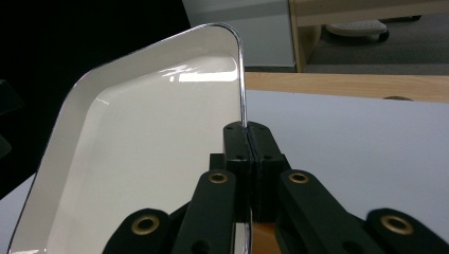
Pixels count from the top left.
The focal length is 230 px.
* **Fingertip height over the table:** 0.159 meters
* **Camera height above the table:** 0.236 meters
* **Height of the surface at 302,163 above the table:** 0.000 meters
